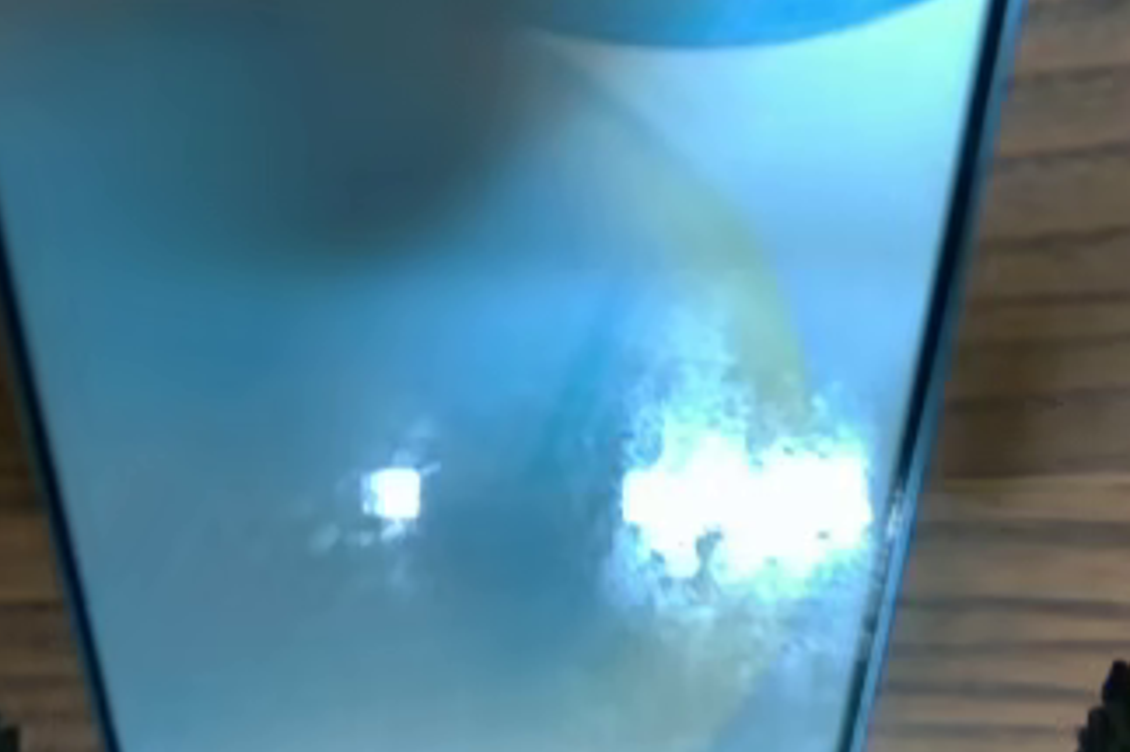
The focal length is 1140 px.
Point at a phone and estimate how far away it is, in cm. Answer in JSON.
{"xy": [477, 12], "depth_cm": 7.8}
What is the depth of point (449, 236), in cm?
8.6
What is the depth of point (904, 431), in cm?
9.5
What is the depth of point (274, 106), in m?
0.08
